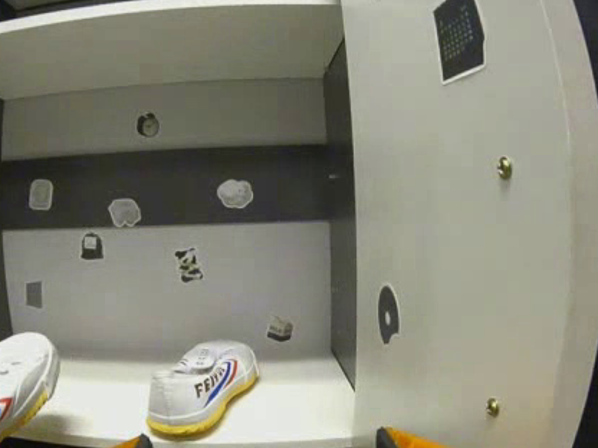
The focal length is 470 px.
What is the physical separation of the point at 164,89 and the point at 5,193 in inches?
12.11

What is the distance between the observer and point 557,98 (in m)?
0.116

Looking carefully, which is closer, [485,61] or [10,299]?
[485,61]

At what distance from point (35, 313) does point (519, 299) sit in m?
0.680

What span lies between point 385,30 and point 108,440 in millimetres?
453

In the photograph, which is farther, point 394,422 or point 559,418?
point 394,422

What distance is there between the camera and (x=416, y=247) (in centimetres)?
24.6

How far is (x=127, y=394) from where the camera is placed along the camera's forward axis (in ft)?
1.549

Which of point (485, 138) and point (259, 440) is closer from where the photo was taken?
point (485, 138)

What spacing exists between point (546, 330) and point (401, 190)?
6.08 inches

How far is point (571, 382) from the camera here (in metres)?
0.117

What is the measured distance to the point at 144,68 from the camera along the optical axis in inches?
21.27

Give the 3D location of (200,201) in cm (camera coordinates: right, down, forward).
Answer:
(-13.8, -3.6, 63.1)

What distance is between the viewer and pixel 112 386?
0.491 meters

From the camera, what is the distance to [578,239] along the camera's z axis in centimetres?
11.5

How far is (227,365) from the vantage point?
47.8 centimetres

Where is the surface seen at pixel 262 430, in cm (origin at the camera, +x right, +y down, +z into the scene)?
(-3.2, 22.9, 40.5)

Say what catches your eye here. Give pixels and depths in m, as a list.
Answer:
- shelf [291, 414]: 0.441 m
